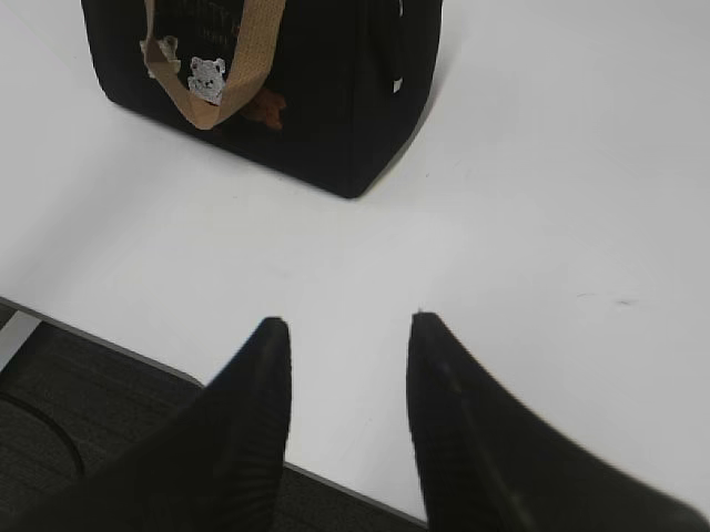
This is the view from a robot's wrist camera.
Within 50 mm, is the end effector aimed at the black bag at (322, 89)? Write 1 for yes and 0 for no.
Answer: 1
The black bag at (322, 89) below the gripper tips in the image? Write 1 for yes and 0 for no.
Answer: 0.
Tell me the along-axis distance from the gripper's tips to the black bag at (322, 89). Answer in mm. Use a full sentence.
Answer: Only counting the approach direction, the black bag at (322, 89) is forward of the fingertip plane by 295 mm.
